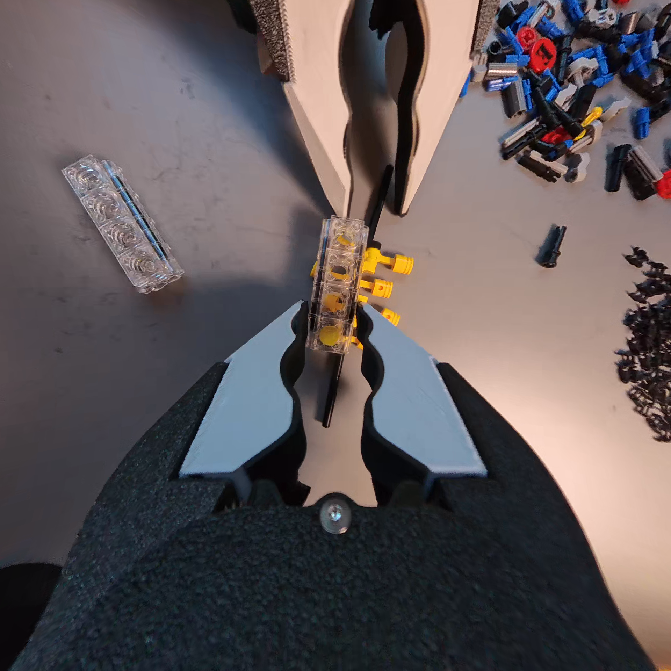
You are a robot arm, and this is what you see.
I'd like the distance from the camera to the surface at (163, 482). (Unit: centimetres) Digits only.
6.1
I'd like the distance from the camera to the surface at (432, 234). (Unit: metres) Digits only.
0.163
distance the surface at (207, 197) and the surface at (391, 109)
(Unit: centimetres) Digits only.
11.6
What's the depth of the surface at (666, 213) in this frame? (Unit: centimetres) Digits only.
16.8
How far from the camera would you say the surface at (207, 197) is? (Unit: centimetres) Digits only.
15.8
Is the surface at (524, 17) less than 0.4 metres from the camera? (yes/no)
yes
